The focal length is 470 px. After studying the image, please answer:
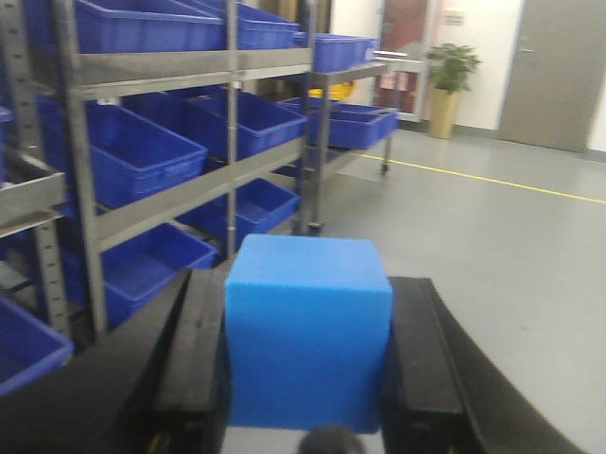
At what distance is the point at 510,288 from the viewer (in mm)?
2448

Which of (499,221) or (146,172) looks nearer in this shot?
(146,172)

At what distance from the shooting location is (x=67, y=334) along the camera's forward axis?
1.197 m

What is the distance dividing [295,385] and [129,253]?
177.8 cm

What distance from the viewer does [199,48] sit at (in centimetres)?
143.7

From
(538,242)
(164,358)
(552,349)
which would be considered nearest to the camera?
(164,358)

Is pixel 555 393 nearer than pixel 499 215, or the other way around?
pixel 555 393

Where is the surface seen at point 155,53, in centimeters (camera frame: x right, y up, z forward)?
(-36.3, 40.8, 126.3)

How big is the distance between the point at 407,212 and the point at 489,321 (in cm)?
127.8

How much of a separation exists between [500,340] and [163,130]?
1633mm

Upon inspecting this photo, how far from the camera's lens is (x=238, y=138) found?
6.049 ft

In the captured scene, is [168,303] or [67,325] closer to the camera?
[168,303]

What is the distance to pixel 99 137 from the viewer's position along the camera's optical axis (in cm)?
158.8

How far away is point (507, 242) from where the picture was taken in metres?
2.920

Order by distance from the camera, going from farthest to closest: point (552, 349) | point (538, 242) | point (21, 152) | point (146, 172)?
point (538, 242) → point (552, 349) → point (146, 172) → point (21, 152)

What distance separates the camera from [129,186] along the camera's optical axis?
1300 millimetres

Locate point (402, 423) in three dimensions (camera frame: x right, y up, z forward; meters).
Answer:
(0.018, -0.035, 0.076)

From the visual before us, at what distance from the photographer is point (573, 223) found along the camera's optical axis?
3.339 m

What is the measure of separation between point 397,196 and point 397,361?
3.625 m

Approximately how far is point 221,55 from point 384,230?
6.011ft

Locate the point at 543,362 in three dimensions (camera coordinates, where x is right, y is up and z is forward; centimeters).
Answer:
(102.2, -63.7, 191.2)

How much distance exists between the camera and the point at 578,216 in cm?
351.2
